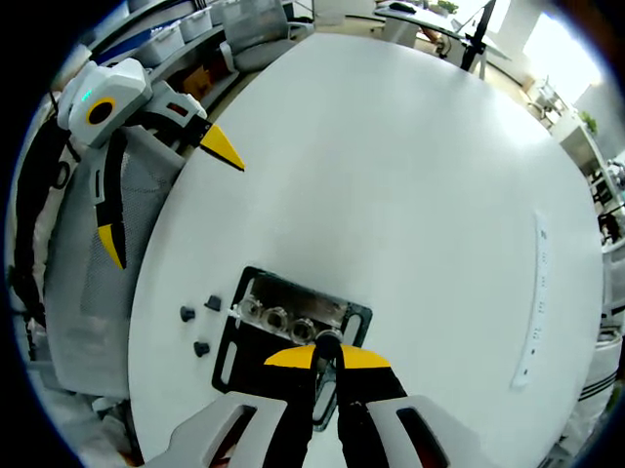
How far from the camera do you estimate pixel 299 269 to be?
0.680 feet

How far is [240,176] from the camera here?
0.236m

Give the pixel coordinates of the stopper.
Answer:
(328, 342)

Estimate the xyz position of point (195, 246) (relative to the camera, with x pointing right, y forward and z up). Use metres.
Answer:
(-0.153, 0.217, 0.001)

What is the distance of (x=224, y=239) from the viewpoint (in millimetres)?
217

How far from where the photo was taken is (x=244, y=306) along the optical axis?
15.7 cm

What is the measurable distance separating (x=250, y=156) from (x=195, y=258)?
0.148 metres

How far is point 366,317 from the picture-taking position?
0.187 metres

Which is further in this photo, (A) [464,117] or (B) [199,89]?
(B) [199,89]

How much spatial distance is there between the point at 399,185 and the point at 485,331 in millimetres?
212

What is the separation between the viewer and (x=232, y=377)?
6.96 inches

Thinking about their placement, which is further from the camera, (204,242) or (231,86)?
(231,86)

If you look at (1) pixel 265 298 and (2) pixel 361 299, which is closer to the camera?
(1) pixel 265 298

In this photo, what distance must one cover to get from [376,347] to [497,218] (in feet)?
0.785

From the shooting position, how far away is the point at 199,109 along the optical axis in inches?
5.05

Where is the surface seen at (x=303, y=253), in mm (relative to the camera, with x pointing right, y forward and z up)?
(-19, 211, -7)

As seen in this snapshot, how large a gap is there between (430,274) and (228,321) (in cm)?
22.1

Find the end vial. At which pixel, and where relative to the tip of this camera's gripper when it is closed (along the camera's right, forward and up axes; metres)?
[306,330], offset (-0.016, 0.025, -0.002)

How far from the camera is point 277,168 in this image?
23.6 cm
